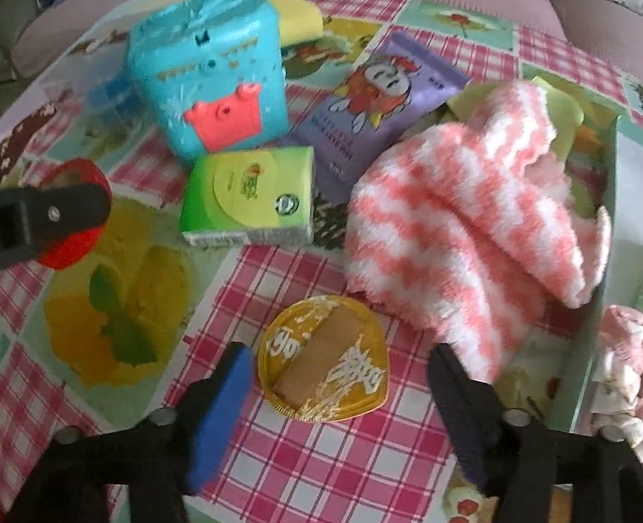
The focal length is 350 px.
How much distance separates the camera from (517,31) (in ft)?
0.849

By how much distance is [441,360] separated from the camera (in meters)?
0.098

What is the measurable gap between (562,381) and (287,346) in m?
0.122

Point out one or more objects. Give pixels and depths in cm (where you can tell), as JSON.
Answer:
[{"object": "tray", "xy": [630, 173], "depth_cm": 16.7}, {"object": "yellow round snack cup", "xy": [324, 358], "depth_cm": 12.5}, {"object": "pink-and-white fluffy cloth", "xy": [466, 208], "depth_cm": 13.0}, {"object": "pink scrunchie", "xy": [637, 384]}, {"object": "green tissue pack", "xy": [248, 196], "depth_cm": 15.5}]

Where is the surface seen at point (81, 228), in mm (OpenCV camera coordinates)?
(-96, -13, 114)

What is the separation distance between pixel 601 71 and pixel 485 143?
0.266 meters

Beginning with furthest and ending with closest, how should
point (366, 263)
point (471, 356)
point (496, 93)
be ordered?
point (496, 93)
point (366, 263)
point (471, 356)

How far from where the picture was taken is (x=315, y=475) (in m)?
0.121

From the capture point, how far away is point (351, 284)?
0.144 metres

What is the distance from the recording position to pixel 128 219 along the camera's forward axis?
0.187 meters

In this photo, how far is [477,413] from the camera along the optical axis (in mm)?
75

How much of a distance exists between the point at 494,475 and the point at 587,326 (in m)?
0.098

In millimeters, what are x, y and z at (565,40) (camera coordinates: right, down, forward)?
(335, -308, 321)

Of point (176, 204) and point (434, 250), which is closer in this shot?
point (434, 250)

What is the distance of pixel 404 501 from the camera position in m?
0.112

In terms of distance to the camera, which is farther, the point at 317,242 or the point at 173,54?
the point at 317,242

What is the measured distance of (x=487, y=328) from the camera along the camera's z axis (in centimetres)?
12.3

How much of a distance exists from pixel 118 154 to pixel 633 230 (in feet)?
1.159
